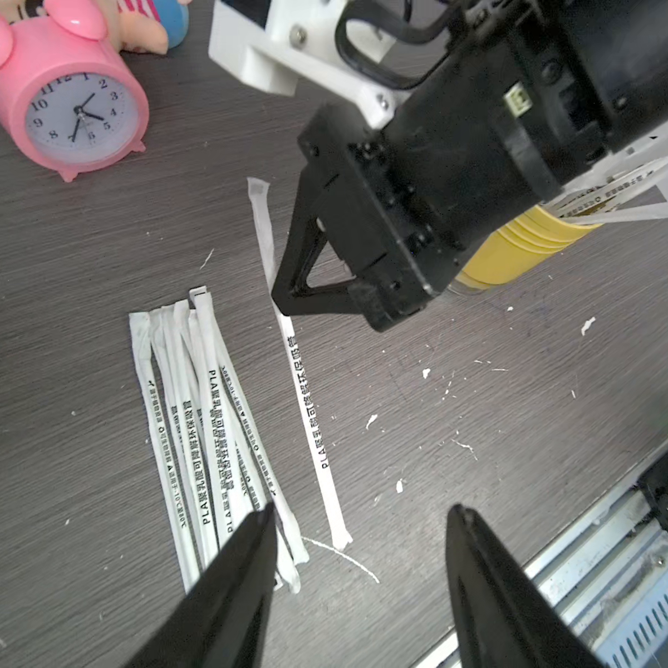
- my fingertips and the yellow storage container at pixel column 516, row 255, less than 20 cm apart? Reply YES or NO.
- NO.
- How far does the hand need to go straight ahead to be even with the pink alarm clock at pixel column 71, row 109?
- About 27 cm.
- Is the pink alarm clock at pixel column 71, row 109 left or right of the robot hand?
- Left.
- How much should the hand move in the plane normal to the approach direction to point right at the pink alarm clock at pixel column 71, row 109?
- 23 cm left; 9 cm up.
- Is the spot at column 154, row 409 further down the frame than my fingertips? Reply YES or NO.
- NO.
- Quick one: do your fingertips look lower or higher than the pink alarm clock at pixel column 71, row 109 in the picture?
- Lower.
